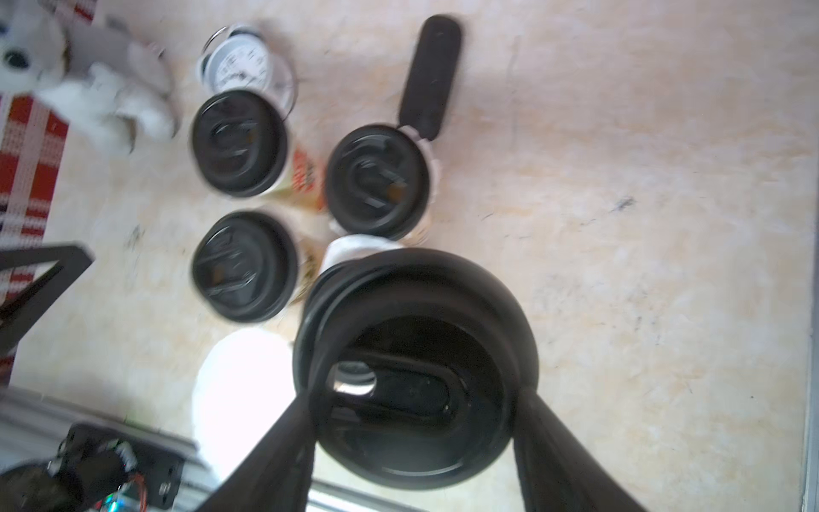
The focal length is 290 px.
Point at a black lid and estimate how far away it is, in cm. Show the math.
Pixel: (237, 130)
Endpoints: (194, 157), (286, 129)
Span in pixels = sqrt((286 - 194)^2 + (157 - 129)^2) = 96 px
True span: about 8.2 cm
Depth = focal length * true span / span in pixels = 290 * 8.2 / 96 = 24.8 cm
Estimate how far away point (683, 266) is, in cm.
34.7
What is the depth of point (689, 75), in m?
0.367
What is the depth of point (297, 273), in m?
0.241
